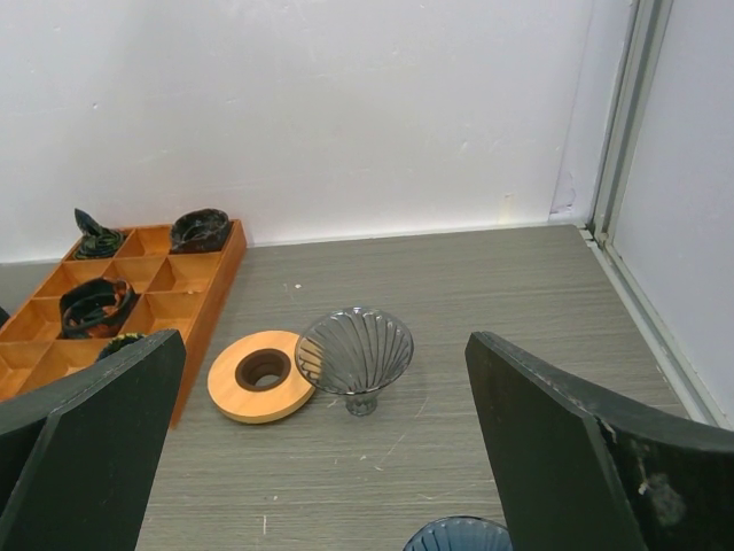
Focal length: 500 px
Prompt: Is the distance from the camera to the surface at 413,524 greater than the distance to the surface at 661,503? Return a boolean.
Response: True

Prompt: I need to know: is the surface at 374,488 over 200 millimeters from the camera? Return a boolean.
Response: True

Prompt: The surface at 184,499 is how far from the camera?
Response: 437 millimeters from the camera.

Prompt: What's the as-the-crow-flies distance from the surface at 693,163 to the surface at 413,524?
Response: Roughly 461 millimeters.

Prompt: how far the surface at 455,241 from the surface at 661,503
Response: roughly 669 millimeters

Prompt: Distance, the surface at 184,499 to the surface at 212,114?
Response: approx 491 millimeters

